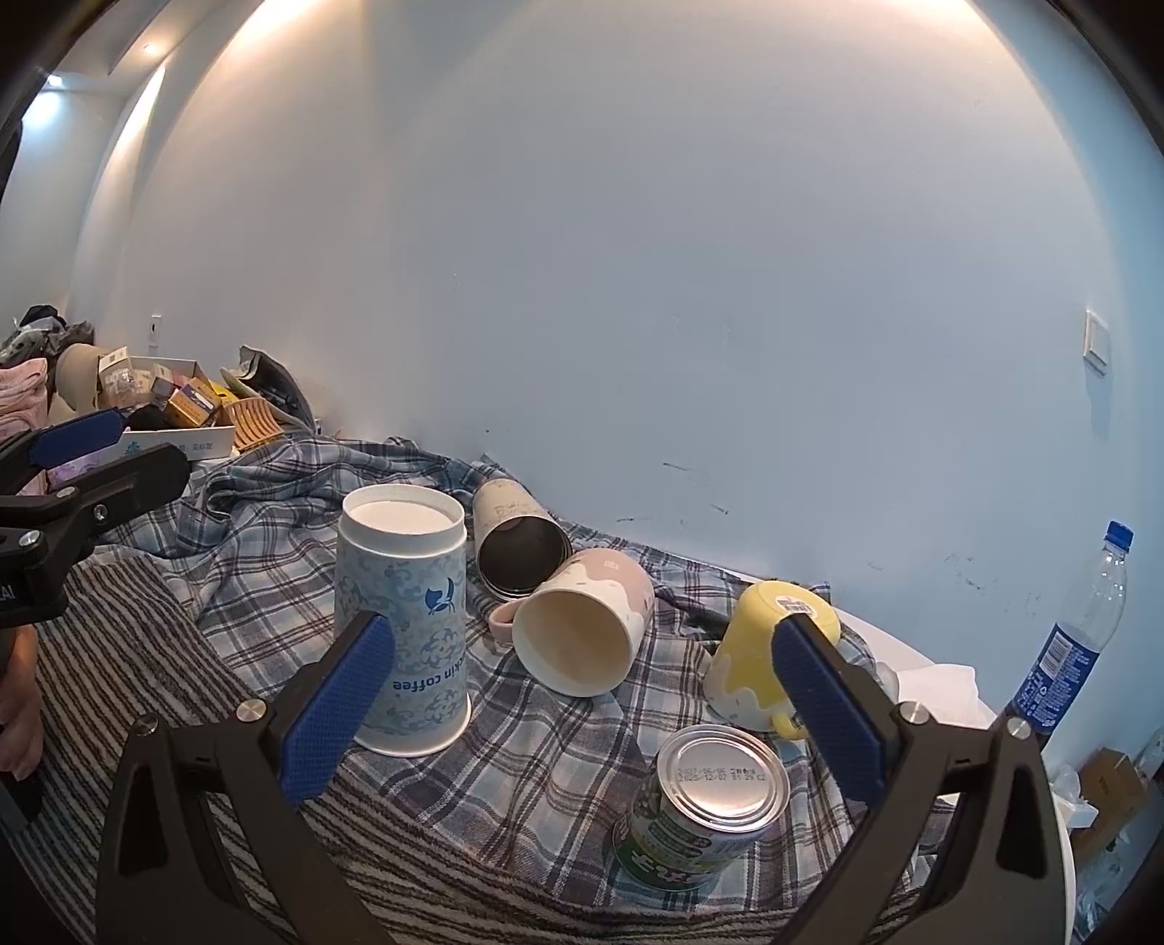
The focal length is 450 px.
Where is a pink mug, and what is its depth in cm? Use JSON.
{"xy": [582, 624], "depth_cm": 27.4}
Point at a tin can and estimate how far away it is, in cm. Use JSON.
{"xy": [701, 806], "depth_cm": 14.1}
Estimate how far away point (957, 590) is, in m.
0.49
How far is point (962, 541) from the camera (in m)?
0.48
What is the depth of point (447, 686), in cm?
20.9
